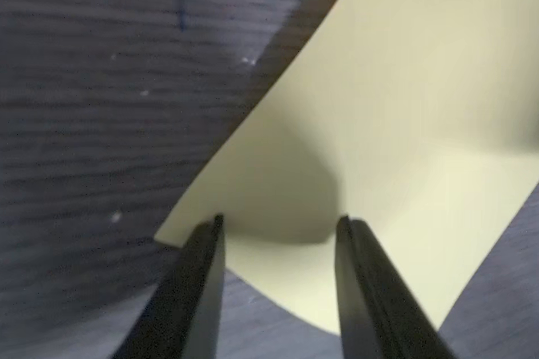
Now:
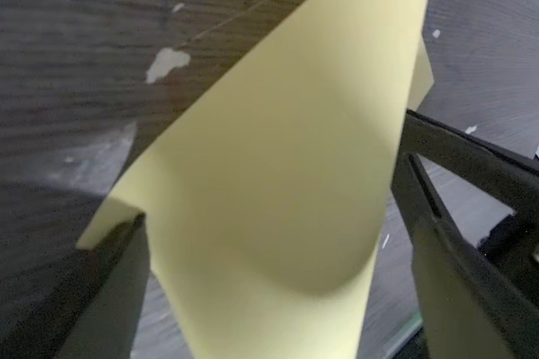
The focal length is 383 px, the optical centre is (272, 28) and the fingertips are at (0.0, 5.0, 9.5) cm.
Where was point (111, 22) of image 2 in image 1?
out of view
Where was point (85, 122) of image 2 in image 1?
[258, 24]
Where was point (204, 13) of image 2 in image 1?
out of view
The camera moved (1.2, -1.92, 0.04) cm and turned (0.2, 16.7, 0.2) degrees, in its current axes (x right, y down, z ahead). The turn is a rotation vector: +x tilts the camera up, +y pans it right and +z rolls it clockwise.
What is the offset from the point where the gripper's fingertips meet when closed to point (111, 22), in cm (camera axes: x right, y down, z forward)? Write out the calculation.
Same point in image 1: out of view, so can't triangulate
Estimated depth ≈ 7.9 cm
Right of the camera = (x - centre x) * depth / focal length = (111 - 272) * 7.9 / 383 = -3.3 cm
Down from the camera = (y - centre y) * depth / focal length = (22 - 28) * 7.9 / 383 = -0.1 cm
From the fingertips = (right, down, depth) - fingertips = (-3.3, -0.1, 7.9) - (0.0, 5.0, 9.5) = (-3.3, -5.1, -1.6) cm
Would the fingertips close on that exact spot? no
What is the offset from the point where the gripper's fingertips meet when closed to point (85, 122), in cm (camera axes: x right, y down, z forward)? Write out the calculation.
Same point in image 1: (258, 24)
Lens distortion: small
With the camera's turn undone = (258, 24) rotated by (-0.2, -16.7, -0.2) degrees = (142, 25)
Disparity in y = 25 - 122 = -97 px
Pixels from centre = 25 - 28 = -3 px
Depth = (focal length * move down - pixels from centre * move ahead) / disparity = (383 * (-1.92) - (-3) * 0.04) / (-97) = (-735.36 - (-0.12)) / (-97) = -735.24 / (-97) = 7.6 cm
Right of the camera ≈ -3.7 cm
Down from the camera ≈ 1.7 cm
From the fingertips = (right, down, depth) - fingertips = (-3.7, 1.7, 7.6) - (0.0, 5.0, 9.5) = (-3.7, -3.3, -1.9) cm
Would the fingertips close on that exact spot? no
